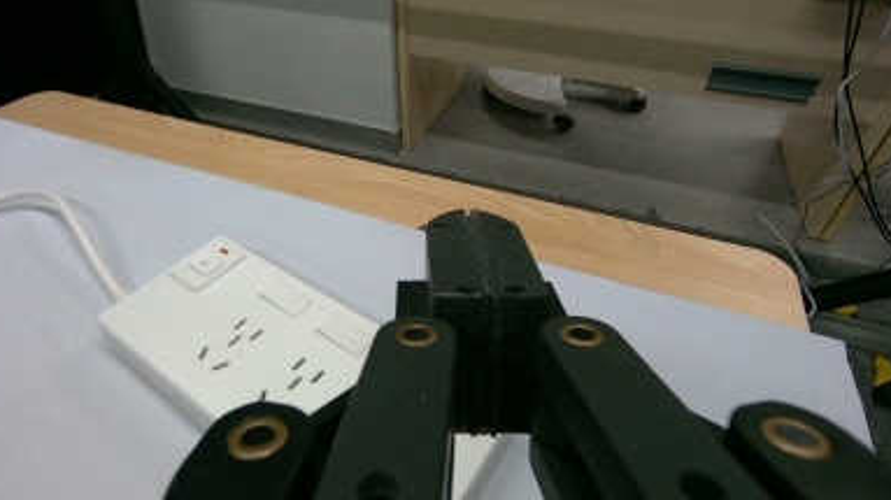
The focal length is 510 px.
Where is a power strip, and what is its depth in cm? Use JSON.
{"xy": [236, 338], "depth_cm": 26.0}
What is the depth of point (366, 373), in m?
0.064
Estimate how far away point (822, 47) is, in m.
1.075
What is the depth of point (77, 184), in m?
0.416
